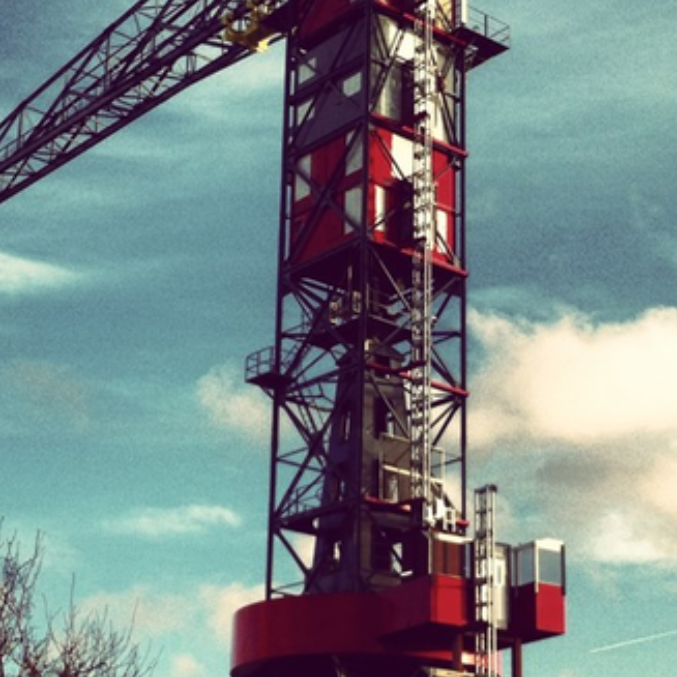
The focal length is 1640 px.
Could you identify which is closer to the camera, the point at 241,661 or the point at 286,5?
the point at 241,661

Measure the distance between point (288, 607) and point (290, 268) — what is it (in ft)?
45.3

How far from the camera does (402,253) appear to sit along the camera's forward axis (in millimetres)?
61953

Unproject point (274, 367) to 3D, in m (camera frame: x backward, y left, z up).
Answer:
(-63.24, 2.47, -1.11)

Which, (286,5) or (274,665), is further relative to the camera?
(286,5)

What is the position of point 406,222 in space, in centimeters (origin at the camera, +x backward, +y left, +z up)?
(-6290, -263, 446)

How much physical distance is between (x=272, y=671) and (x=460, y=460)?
1023 centimetres

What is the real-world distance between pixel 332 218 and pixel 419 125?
5169 millimetres

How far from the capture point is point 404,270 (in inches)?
2488

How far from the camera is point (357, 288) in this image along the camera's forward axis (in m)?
62.9

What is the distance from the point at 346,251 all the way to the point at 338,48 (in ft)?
31.9

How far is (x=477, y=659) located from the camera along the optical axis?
55.7 metres

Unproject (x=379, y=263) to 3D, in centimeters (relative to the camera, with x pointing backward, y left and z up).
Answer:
(-6229, -158, 284)

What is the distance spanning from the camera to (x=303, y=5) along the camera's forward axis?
69.1m

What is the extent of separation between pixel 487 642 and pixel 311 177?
2024 centimetres

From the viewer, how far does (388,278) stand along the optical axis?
204ft

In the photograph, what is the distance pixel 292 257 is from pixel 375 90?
7394 mm

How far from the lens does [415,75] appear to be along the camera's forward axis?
2553 inches

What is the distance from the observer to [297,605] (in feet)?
189

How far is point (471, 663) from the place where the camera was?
189ft
